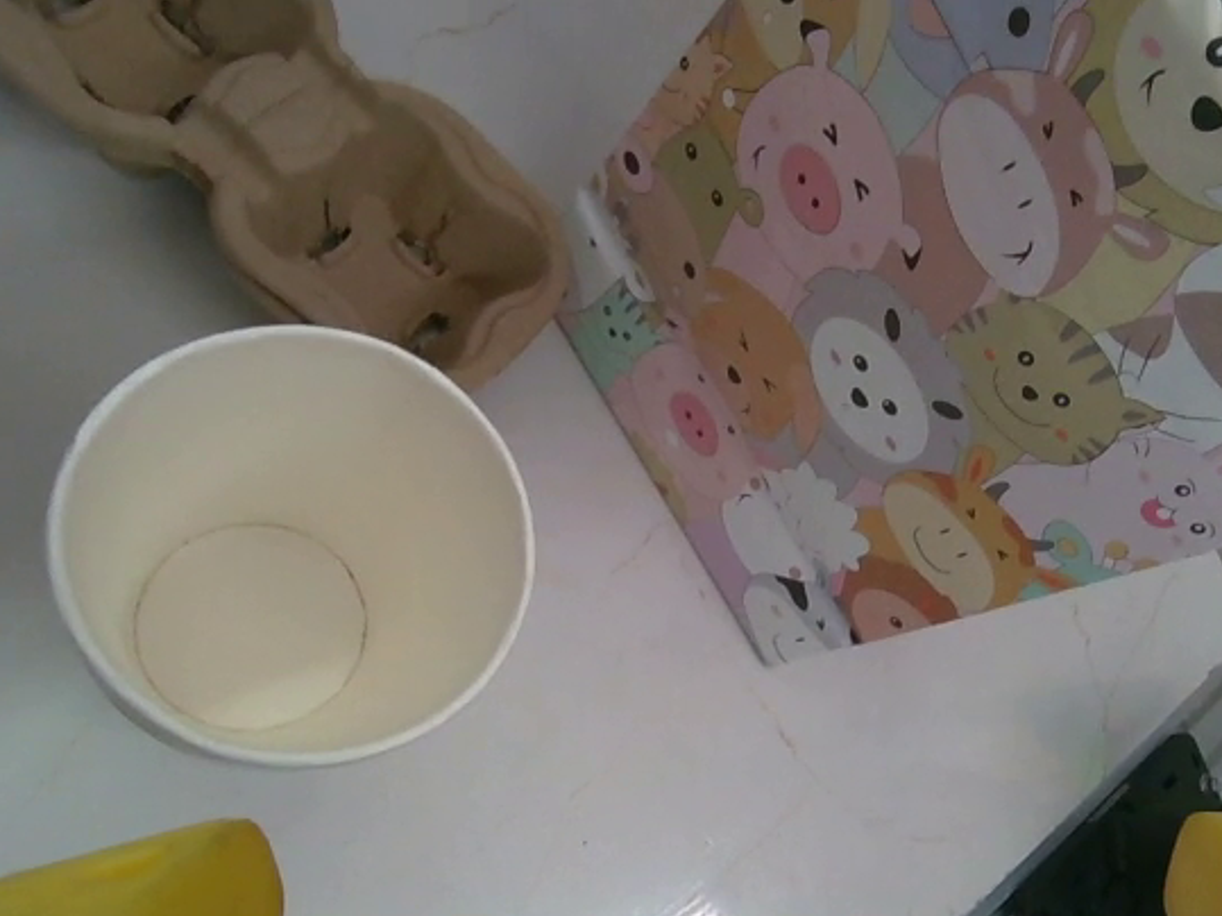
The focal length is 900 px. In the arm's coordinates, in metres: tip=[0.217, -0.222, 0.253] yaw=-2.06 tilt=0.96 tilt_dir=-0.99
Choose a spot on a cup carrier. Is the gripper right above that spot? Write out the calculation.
Cup carrier: pixel (275, 171)
Where the gripper would land: (301, 866)
Offset right in the picture ≈ -0.046 m
Offset up in the picture ≈ 0.209 m
Picture right, in the arm's axes = (cos(yaw), sin(yaw)) = (cos(-2.06), sin(-2.06)) = (-0.470, -0.883)
Picture up, in the arm's axes = (-sin(yaw), cos(yaw)) = (0.883, -0.470)
Move = offset right × picture right + offset up × picture up = -0.046 × (-0.470, -0.883) + 0.209 × (0.883, -0.470) = (0.206, -0.058) m
Target = tip + move = (0.217, -0.222) + (0.206, -0.058) = (0.423, -0.280) m
Distance to move = √(0.206² + (-0.058)²) = 0.214 m
Lined up (within 0.02 m)? 0.214 ≥ 0.02, so no
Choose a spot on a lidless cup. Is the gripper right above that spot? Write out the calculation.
Lidless cup: pixel (286, 545)
Where the gripper would land: (301, 866)
Offset right in the picture ≈ -0.023 m
Offset up in the picture ≈ 0.091 m
Picture right, in the arm's axes = (cos(yaw), sin(yaw)) = (cos(-2.06), sin(-2.06)) = (-0.470, -0.883)
Picture up, in the arm's axes = (-sin(yaw), cos(yaw)) = (0.883, -0.470)
Move = offset right × picture right + offset up × picture up = -0.023 × (-0.470, -0.883) + 0.091 × (0.883, -0.470) = (0.091, -0.022) m
Target = tip + move = (0.217, -0.222) + (0.091, -0.022) = (0.308, -0.244) m
Distance to move = √(0.091² + (-0.022)²) = 0.094 m
Lined up (within 0.02 m)? 0.094 ≥ 0.02, so no
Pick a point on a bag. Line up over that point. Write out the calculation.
Bag: pixel (955, 327)
Where the gripper would land: (301, 866)
Offset right in the picture ≈ 0.116 m
Offset up in the picture ≈ 0.135 m
Picture right, in the arm's axes = (cos(yaw), sin(yaw)) = (cos(-2.06), sin(-2.06)) = (-0.470, -0.883)
Picture up, in the arm's axes = (-sin(yaw), cos(yaw)) = (0.883, -0.470)
Move = offset right × picture right + offset up × picture up = 0.116 × (-0.470, -0.883) + 0.135 × (0.883, -0.470) = (0.065, -0.166) m
Target = tip + move = (0.217, -0.222) + (0.065, -0.166) = (0.282, -0.388) m
Distance to move = √(0.065² + (-0.166)²) = 0.178 m
Lined up before the move (within 0.02 m)? 0.178 ≥ 0.02, so no
